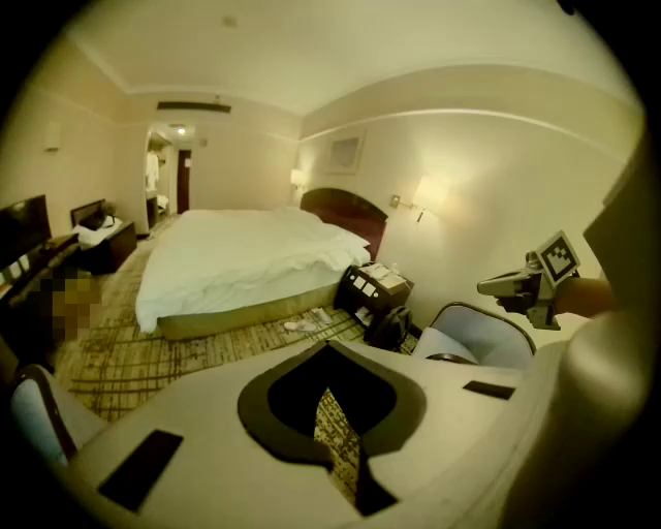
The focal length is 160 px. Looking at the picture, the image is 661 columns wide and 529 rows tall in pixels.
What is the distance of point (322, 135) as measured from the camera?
220.6 centimetres

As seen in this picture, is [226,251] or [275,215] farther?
[275,215]

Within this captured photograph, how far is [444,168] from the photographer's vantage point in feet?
3.40

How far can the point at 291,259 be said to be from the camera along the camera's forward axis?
3.568ft

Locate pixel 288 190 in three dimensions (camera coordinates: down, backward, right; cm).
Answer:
(-151.9, -304.8, -82.0)

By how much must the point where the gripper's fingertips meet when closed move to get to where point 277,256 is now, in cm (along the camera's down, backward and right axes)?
(-9.5, -93.2, -35.5)

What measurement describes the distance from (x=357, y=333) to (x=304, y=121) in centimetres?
389.8

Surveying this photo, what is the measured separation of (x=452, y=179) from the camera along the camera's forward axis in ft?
3.29

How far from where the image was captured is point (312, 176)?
2512mm

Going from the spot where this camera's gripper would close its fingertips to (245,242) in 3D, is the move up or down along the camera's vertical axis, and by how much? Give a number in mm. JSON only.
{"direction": "up", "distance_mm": 218}

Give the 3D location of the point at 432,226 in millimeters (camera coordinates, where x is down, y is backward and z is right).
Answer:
(-318, -1203, 918)

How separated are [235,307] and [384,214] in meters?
1.61

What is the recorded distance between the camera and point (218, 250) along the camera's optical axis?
0.97m

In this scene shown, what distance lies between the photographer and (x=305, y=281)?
1240mm

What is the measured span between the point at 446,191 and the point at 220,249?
6.043 feet

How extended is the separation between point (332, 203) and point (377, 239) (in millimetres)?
930

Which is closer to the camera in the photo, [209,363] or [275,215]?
[209,363]

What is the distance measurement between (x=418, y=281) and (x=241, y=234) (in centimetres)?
169.1

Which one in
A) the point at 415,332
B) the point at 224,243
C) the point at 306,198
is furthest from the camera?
the point at 306,198

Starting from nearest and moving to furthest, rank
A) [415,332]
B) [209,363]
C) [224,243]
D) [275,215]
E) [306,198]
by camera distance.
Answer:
[209,363] → [224,243] → [415,332] → [275,215] → [306,198]

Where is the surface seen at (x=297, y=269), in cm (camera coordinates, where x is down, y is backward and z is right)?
(4.6, -112.1, -21.7)

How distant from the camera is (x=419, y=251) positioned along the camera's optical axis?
4.320 feet

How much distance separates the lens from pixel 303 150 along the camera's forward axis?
2675 millimetres

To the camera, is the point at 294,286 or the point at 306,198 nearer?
the point at 294,286

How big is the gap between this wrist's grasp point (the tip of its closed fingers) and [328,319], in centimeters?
139.1

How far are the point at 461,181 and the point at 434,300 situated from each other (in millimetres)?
1052

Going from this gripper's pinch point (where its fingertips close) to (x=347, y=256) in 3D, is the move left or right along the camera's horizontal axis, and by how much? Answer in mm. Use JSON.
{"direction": "right", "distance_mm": 173}
